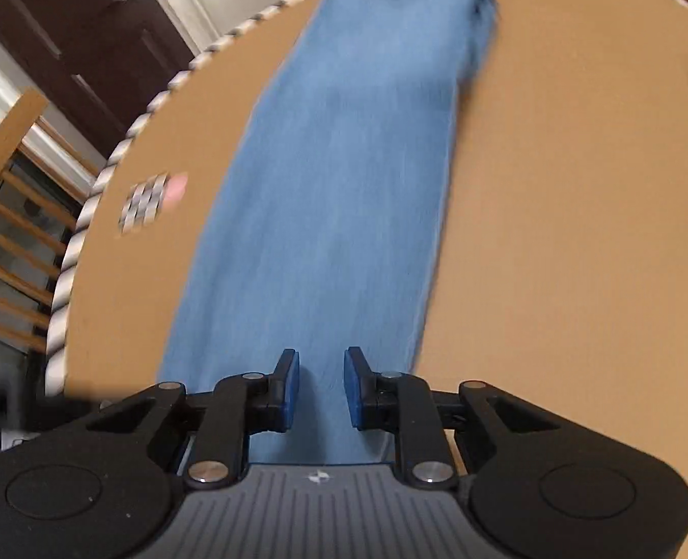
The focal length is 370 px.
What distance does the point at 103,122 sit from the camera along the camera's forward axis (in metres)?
1.625

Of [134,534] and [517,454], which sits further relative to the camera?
[517,454]

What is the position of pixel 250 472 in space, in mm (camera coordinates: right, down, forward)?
(-16, 35, 61)

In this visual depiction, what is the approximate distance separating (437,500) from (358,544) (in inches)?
0.62

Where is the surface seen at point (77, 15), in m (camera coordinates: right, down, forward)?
(-1.198, -1.220, 1.083)

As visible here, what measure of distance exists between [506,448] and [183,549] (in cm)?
6.0

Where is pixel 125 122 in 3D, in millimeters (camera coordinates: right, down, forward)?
(-1168, -847, 1671)

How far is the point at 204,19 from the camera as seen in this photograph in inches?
37.35

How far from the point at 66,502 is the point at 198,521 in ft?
0.076

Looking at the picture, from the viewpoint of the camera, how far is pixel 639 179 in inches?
7.84

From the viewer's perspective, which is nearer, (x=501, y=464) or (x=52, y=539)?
(x=52, y=539)

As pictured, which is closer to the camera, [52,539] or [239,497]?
[52,539]

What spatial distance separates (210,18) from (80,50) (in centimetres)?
92.4

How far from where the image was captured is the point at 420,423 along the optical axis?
7.6 centimetres

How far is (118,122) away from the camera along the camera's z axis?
5.423ft

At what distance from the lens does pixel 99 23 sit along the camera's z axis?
3.815 feet

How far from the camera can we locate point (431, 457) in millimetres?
64

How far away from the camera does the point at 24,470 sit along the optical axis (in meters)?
0.044

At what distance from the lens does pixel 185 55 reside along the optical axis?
56.38 inches
